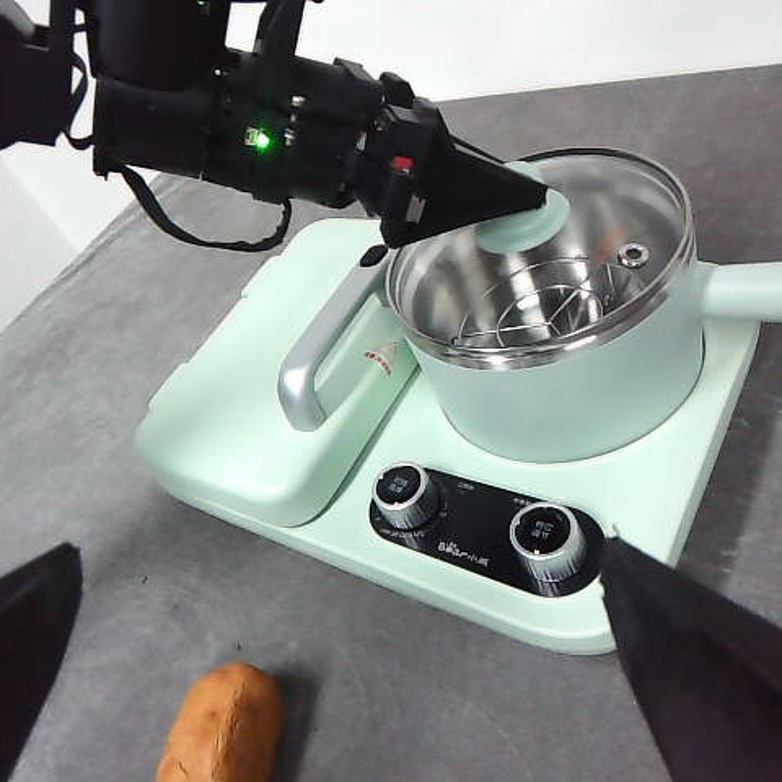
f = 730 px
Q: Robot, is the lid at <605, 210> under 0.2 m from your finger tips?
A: No.
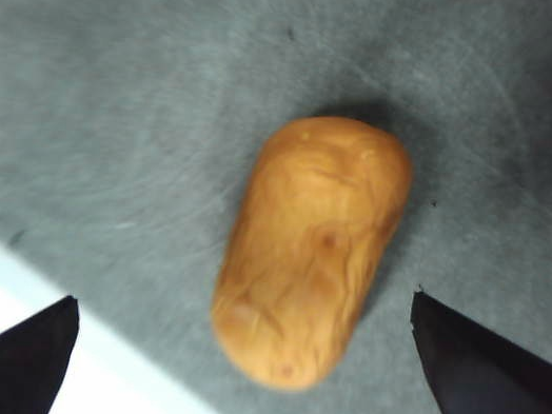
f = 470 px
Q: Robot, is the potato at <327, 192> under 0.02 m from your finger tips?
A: No.
